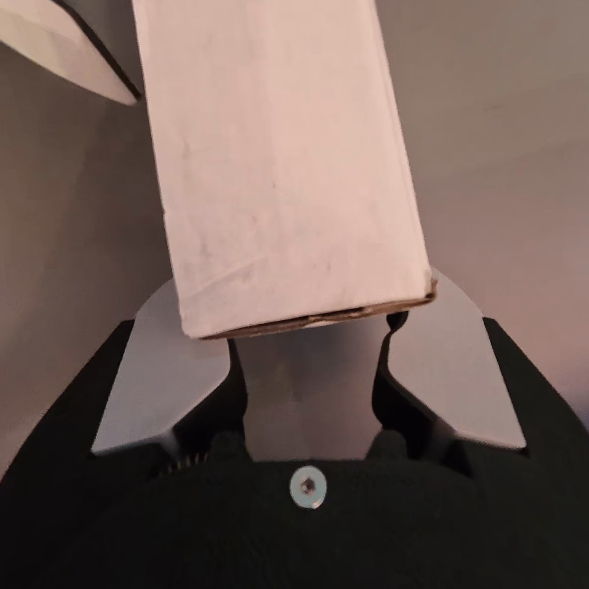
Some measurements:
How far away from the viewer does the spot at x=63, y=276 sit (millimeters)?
181 millimeters or so.
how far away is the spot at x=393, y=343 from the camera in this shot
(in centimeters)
Its depth is about 8.1 centimeters.
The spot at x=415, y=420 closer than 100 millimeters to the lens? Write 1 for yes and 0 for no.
1
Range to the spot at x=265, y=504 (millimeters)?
That's 52 millimeters.
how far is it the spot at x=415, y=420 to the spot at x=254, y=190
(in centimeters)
Around 5.9 centimeters, point to point.
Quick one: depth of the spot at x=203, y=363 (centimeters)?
Depth: 8.0 centimeters.
